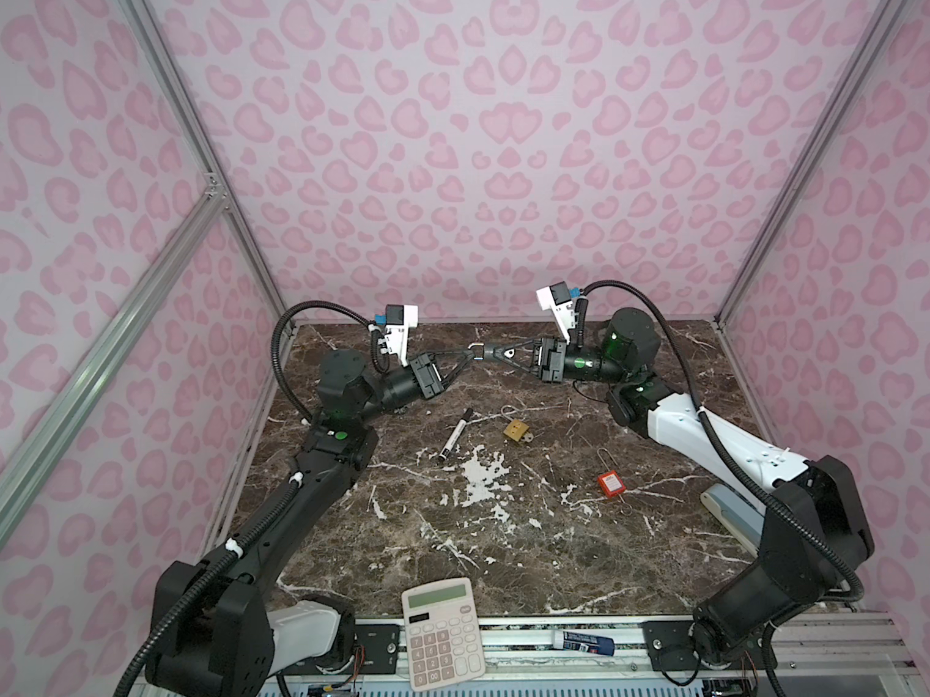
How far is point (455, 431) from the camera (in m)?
1.00
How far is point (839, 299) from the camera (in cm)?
88.6
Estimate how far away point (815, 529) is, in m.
0.45
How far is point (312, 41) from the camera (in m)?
0.79
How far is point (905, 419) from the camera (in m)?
0.76
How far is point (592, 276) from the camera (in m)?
1.17
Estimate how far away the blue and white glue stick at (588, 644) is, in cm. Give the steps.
Edges: (561, 640), (616, 647)
Physical span: about 8.9 cm
Span in pixels = sqrt((616 - 561)^2 + (647 - 640)^2) = 55 px
Focal length: about 460 px
Distance = focal length * physical span / span in pixels = 460 * 8.9 / 55 = 74.4 cm
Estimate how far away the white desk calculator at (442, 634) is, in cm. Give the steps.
Edges: (406, 640), (478, 628)
Physical span: about 11.8 cm
Span in pixels = sqrt((478 - 406)^2 + (640 - 628)^2) = 73 px
Distance = focal length * physical span / span in pixels = 460 * 11.8 / 73 = 74.4 cm
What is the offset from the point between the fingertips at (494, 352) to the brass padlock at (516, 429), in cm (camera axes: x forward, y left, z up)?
30.4, -5.8, -16.4
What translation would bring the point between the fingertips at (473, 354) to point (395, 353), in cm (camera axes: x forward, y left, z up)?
-3.1, 11.3, 0.2
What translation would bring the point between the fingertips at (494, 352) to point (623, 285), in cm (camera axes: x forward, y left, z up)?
1.7, -20.2, 10.5
